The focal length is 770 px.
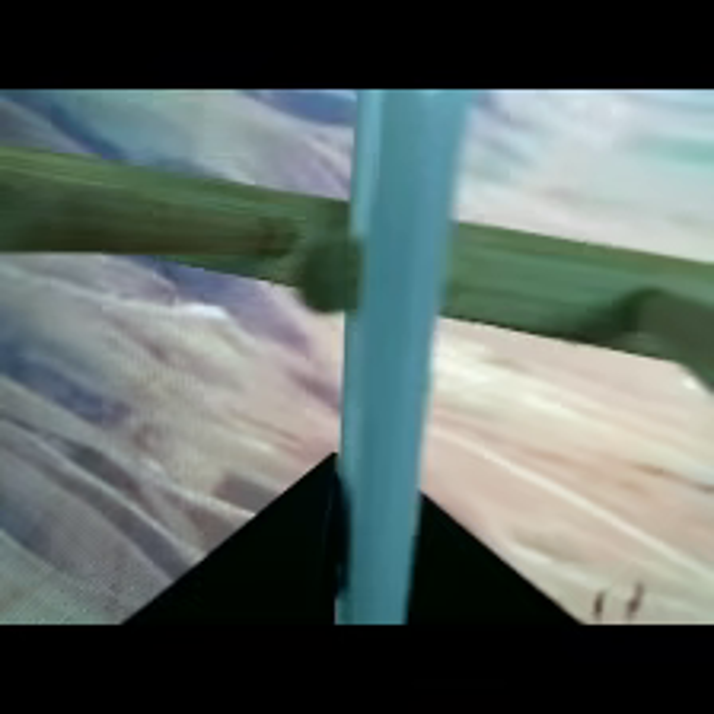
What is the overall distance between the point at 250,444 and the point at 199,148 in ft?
0.219

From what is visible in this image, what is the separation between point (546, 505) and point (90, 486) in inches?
4.18

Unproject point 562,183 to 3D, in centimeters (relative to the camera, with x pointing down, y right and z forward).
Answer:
(-3.7, 4.5, 15.0)

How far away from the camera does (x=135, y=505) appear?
18.3 centimetres

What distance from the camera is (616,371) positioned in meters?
0.151

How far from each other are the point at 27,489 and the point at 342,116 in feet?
0.386

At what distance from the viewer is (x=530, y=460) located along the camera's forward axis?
157 mm

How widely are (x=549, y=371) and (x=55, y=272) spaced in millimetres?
114

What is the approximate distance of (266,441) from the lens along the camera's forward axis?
0.564 feet

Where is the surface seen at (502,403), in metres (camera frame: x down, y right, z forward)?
(0.007, 0.035, 0.157)

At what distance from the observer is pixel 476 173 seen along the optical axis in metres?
0.154

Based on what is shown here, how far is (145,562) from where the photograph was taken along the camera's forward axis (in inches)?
7.26

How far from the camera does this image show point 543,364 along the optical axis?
0.505 feet

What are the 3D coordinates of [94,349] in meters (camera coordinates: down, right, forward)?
(-0.005, -0.056, 0.180)

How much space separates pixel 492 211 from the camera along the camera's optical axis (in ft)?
0.505

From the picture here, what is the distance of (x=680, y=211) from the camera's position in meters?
0.145

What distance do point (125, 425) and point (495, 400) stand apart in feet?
0.281
